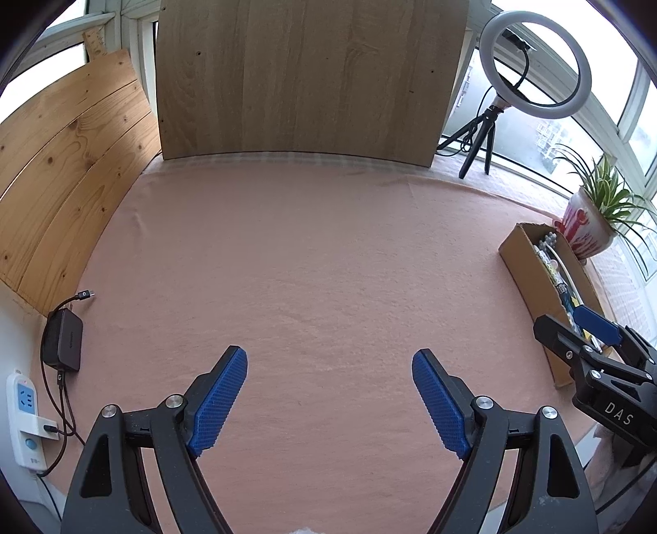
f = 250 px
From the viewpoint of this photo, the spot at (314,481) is 16.9 centimeters away.
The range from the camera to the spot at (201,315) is 24.1 centimeters.
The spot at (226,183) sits 36.3 centimeters from the camera.
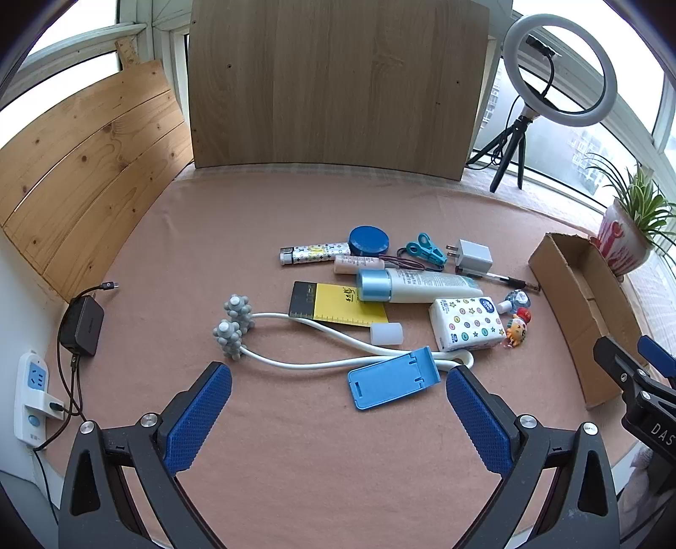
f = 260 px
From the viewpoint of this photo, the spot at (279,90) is 36.0 centimeters away.
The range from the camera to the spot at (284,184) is 41.1 centimeters.
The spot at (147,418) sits 6.1 centimeters from the camera.
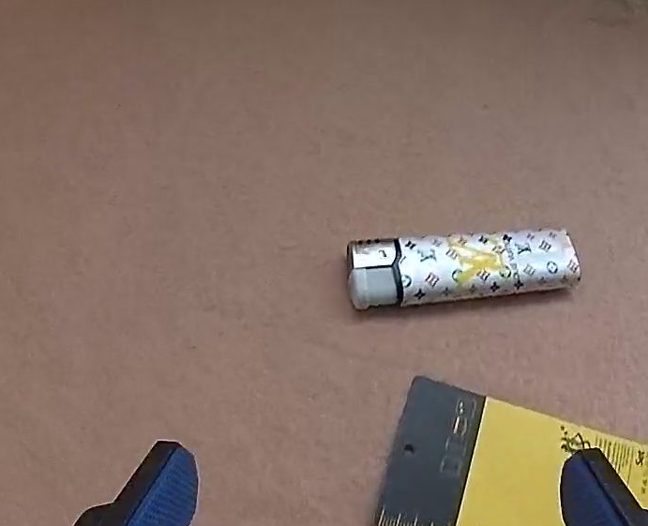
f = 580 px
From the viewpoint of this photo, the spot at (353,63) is 24.9 centimeters away.
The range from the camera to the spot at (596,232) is 21.7 centimeters.
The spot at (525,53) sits 26.7 centimeters from the camera.
